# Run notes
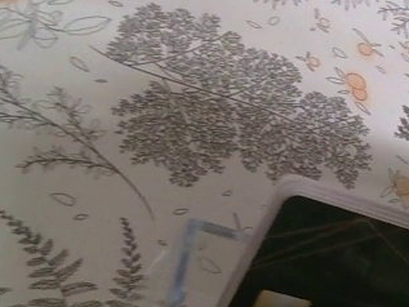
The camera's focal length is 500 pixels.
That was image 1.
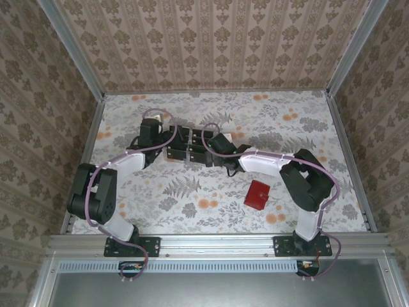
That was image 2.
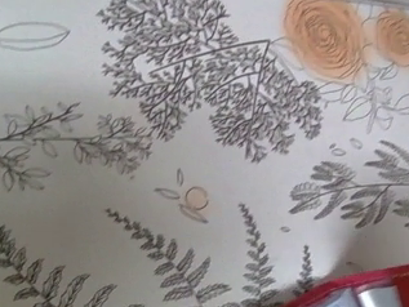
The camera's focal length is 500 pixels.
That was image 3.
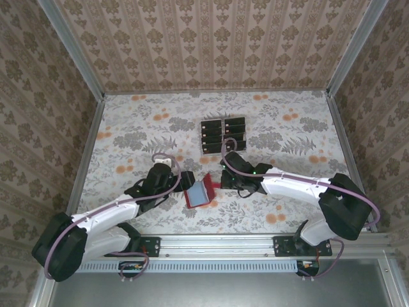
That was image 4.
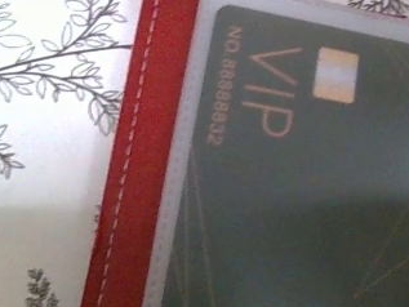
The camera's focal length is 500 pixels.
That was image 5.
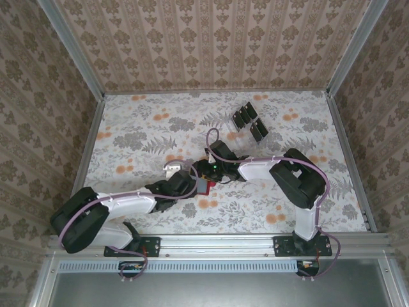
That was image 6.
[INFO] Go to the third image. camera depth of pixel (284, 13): 0.194 meters
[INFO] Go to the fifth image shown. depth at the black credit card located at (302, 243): 0.095 meters
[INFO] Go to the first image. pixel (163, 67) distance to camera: 0.228 meters
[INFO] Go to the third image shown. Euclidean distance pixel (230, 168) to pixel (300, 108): 0.039 meters
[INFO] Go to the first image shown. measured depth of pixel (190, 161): 0.212 meters
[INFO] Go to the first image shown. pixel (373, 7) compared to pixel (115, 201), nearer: Pixel (115, 201)
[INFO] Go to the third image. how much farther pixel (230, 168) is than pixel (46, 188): 0.024 meters
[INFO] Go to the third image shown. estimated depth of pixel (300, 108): 0.186 meters
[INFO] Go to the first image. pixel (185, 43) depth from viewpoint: 0.237 meters
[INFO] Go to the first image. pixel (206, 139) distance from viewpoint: 0.219 meters
